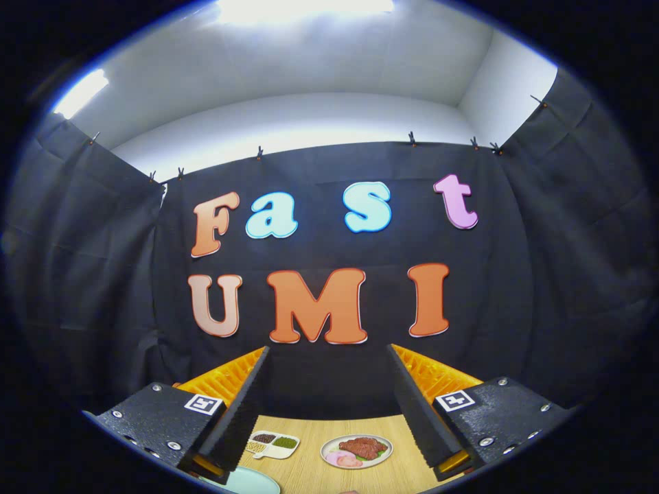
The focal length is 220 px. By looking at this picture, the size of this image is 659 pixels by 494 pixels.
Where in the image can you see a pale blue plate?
(244, 481)

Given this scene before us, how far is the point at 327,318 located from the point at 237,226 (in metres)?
0.553

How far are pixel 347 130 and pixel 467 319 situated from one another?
138.9 centimetres

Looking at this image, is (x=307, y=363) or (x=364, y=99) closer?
(x=307, y=363)

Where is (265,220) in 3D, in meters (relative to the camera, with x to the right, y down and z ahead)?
(-0.254, -0.121, 0.861)

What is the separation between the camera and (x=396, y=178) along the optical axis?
2.793 feet

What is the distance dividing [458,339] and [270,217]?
902mm

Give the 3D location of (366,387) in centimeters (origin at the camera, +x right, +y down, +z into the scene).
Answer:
(13.3, 58.0, 65.0)

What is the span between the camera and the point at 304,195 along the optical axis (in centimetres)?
87.2

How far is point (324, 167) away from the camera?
90.2 cm

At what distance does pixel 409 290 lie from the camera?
28.77 inches

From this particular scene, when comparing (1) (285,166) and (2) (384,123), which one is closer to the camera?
(1) (285,166)

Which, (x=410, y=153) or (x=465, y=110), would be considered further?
(x=465, y=110)

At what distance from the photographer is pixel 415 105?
137.8 centimetres

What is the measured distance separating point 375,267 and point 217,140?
147.3 cm

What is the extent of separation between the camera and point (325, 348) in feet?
2.329

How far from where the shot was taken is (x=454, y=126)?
1.308 metres

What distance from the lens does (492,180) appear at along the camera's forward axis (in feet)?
2.573
